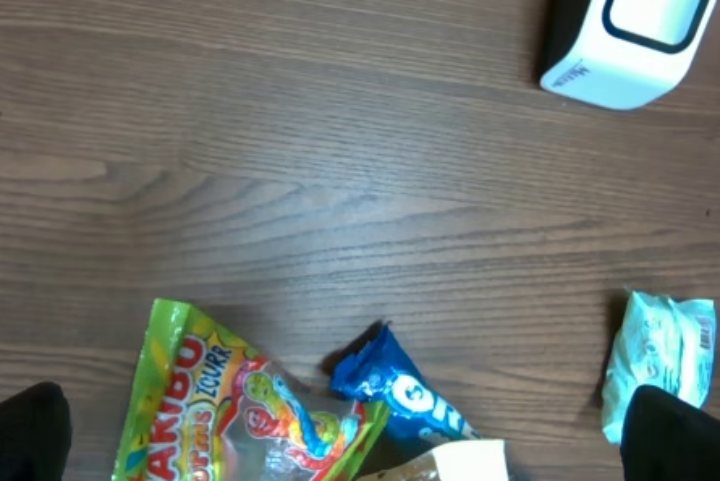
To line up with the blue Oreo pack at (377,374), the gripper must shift right.
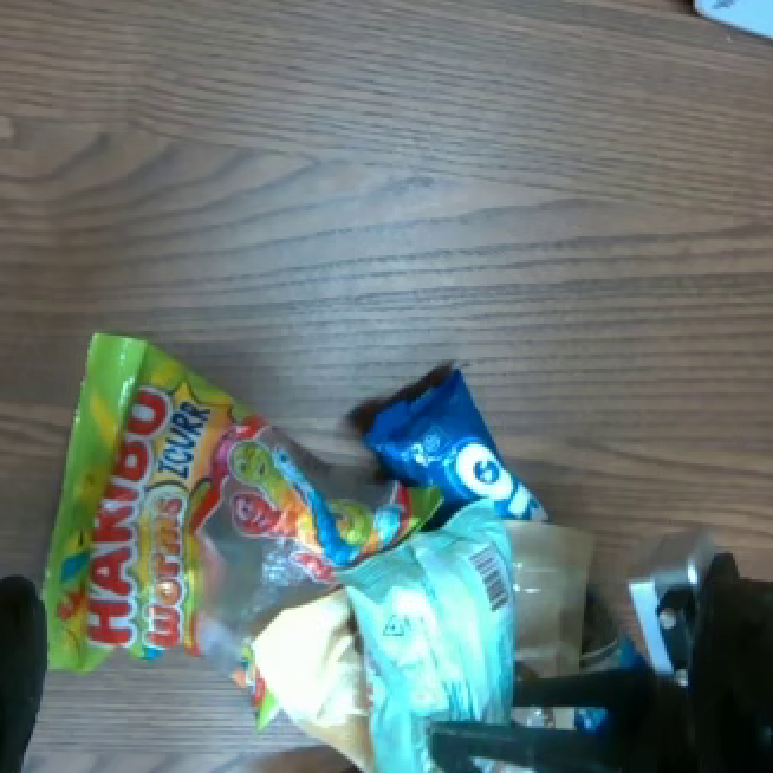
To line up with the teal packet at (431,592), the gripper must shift right.
